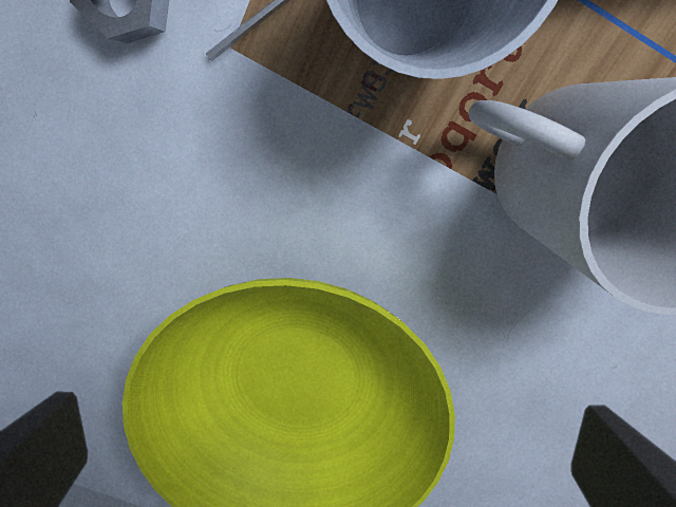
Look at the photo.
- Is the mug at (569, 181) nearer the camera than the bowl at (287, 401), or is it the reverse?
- The mug.
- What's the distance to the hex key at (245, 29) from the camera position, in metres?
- 0.227 meters.
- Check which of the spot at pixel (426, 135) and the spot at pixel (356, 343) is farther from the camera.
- The spot at pixel (356, 343).
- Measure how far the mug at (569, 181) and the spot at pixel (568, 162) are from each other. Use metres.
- 0.009 meters.
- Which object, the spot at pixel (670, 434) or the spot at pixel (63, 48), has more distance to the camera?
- The spot at pixel (670, 434).
